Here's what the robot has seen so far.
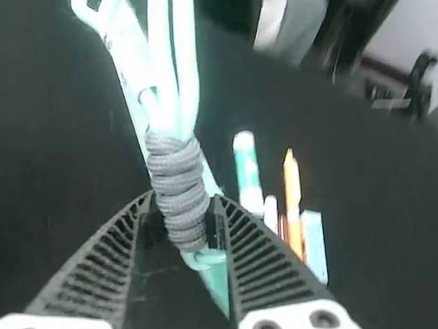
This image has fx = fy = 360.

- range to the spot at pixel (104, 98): 37.2 centimeters
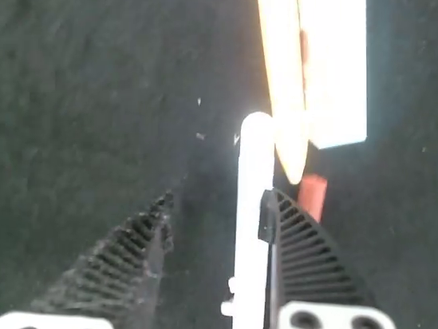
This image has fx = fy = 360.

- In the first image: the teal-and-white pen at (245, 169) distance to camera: 35.8 centimeters
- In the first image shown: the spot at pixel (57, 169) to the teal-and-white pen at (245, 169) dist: 17.3 centimeters
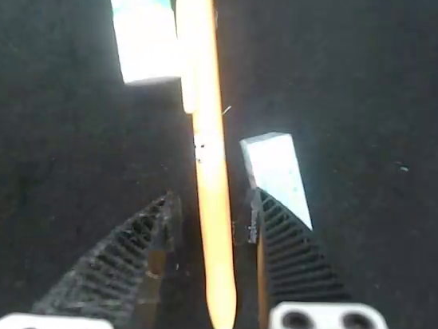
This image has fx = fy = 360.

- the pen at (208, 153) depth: 13.2 centimeters
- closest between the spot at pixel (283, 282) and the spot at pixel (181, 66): The spot at pixel (283, 282)
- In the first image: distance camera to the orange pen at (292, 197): 35.2 centimeters
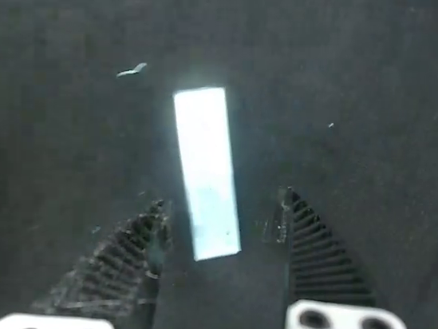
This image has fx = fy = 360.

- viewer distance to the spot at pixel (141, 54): 13.4 centimeters
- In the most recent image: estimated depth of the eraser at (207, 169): 14.6 centimeters
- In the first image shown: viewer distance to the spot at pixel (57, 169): 31.4 centimeters
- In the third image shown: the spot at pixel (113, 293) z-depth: 8.7 centimeters
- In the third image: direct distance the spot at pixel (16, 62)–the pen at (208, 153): 7.7 centimeters
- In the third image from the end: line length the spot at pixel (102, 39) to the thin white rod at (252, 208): 7.5 centimeters
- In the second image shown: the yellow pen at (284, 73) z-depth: 11.7 centimeters
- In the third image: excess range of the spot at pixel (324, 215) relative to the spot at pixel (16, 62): 2.4 centimeters
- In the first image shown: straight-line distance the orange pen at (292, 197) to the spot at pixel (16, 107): 27.8 centimeters
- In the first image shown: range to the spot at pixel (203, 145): 36.6 centimeters
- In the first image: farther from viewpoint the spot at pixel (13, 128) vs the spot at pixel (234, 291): The spot at pixel (13, 128)
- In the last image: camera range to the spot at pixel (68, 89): 13.3 centimeters
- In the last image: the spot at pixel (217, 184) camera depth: 14.8 centimeters
